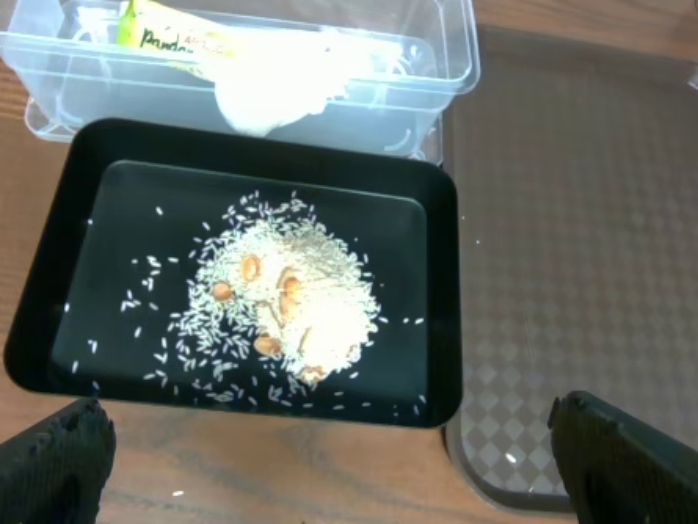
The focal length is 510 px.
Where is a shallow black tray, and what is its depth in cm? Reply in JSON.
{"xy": [140, 165], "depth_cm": 38.3}
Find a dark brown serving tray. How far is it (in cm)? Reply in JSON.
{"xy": [634, 305], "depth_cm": 39.4}
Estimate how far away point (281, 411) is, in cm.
32.8
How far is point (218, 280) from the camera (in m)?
0.356
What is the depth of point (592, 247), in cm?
40.9
